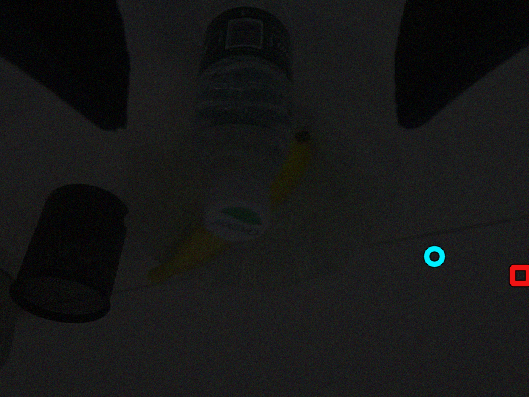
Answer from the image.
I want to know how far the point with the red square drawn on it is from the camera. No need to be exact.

0.57 m

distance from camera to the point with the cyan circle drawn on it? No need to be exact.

0.55 m

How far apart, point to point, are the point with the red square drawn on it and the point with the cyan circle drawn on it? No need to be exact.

0.11 m

